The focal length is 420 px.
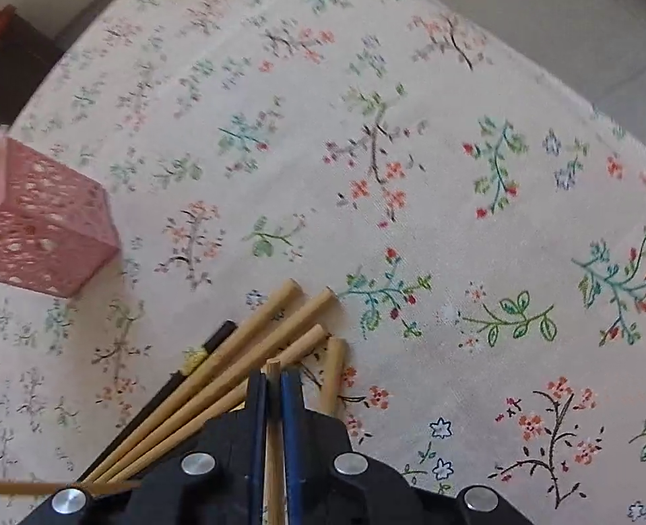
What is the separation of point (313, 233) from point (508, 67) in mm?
146

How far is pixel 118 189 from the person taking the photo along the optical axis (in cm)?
28.5

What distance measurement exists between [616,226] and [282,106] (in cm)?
19.9

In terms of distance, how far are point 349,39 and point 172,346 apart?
221 millimetres

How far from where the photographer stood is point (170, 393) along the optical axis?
21.8cm

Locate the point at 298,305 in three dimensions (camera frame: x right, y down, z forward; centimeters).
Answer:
(-1.2, 2.1, 20.7)

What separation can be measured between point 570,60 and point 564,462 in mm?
527

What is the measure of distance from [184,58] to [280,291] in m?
0.22

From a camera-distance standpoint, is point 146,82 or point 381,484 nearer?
point 381,484

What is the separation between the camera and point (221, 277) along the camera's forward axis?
0.749 ft

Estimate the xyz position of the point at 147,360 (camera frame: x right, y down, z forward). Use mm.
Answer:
(-106, 60, 233)

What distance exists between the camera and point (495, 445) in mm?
156

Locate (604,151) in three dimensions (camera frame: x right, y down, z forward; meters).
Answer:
(0.142, -0.056, 0.167)

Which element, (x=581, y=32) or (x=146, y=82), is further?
(x=581, y=32)

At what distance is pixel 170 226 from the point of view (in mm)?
254

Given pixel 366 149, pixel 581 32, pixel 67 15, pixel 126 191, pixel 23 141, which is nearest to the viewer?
pixel 366 149

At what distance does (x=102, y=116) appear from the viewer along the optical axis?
0.32m

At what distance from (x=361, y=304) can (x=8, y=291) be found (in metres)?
0.34

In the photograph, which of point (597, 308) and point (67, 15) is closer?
point (597, 308)

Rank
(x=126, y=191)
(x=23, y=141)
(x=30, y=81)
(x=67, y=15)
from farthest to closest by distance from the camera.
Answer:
1. (x=67, y=15)
2. (x=30, y=81)
3. (x=23, y=141)
4. (x=126, y=191)

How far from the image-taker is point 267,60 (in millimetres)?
261

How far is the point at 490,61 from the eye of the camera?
20.2cm

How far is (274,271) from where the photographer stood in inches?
8.54
